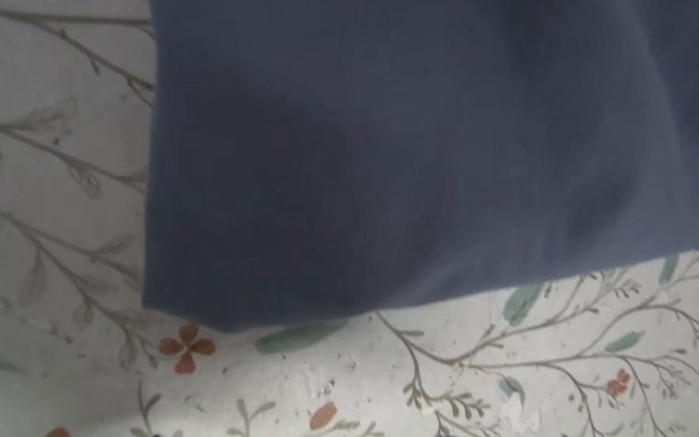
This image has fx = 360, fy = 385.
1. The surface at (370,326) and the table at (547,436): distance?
about 11.3 centimeters
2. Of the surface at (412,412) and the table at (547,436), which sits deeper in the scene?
the table at (547,436)
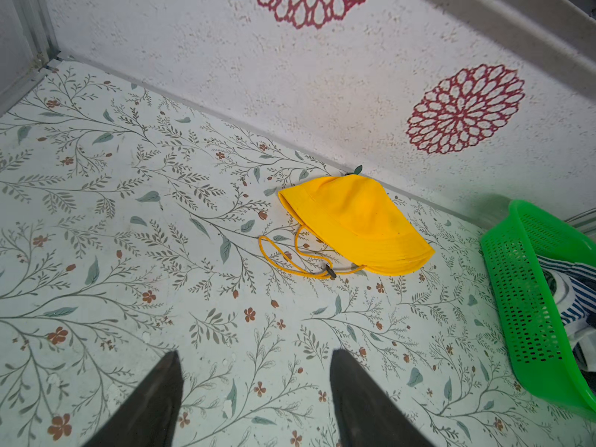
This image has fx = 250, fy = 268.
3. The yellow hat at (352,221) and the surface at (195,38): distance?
about 38.9 centimeters
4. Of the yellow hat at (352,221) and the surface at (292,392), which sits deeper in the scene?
the yellow hat at (352,221)
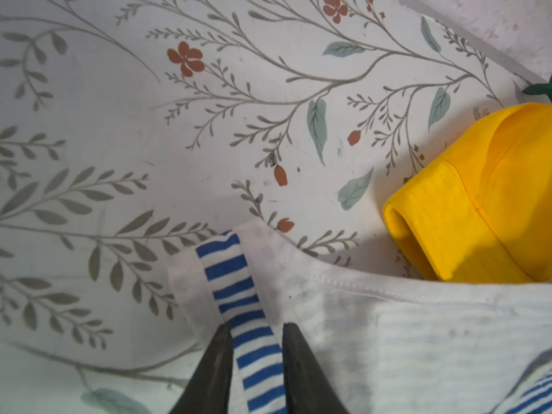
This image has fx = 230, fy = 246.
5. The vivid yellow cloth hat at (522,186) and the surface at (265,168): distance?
about 15.2 centimeters
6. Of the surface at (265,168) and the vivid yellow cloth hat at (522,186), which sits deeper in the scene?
the vivid yellow cloth hat at (522,186)
